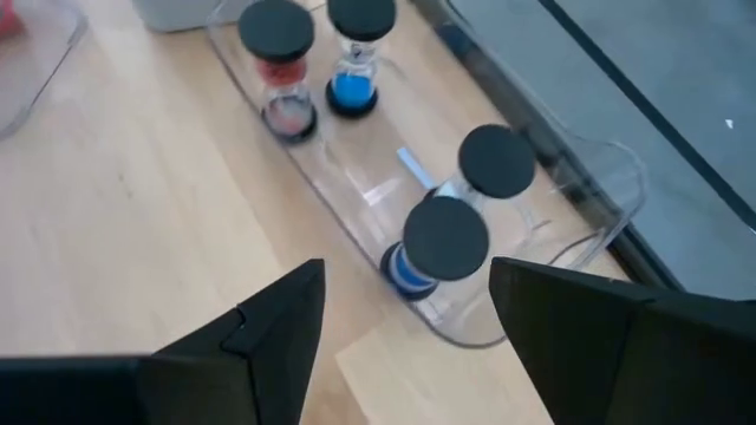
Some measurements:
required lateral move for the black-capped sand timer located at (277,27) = left
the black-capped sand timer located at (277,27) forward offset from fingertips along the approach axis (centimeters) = 16
